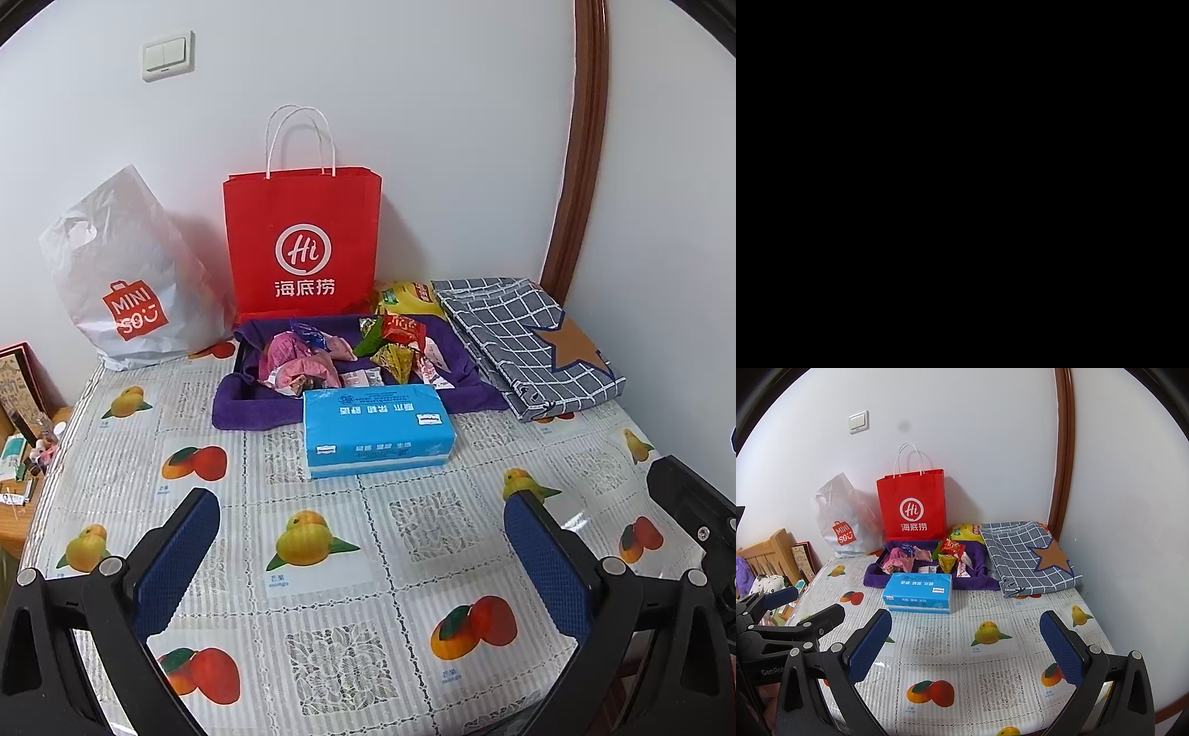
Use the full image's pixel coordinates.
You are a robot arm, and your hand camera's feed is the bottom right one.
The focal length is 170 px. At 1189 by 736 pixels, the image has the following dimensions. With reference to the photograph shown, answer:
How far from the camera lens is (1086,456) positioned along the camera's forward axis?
1.390 feet

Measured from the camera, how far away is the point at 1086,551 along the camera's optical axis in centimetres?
52.5

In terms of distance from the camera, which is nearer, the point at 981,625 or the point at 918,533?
the point at 981,625

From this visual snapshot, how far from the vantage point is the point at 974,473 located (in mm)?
595

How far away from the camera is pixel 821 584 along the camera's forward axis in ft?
1.458

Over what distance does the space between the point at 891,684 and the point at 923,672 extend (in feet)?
0.225

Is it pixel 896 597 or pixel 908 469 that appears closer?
pixel 896 597

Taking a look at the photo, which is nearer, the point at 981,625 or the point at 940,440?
the point at 981,625

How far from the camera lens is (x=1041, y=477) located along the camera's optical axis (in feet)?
2.000

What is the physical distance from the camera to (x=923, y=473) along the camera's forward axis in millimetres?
563

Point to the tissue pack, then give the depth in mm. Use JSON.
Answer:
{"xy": [918, 593], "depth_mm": 367}

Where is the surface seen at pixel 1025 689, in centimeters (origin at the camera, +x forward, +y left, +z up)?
(23.6, -10.6, -23.0)

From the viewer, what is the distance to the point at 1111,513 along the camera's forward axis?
0.375 m

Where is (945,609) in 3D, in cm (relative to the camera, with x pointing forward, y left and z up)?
(38.0, 4.7, -11.1)

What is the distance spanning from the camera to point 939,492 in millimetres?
516

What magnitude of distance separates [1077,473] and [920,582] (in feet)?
2.183

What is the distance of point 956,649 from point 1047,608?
0.248m

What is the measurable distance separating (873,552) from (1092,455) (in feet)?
2.893
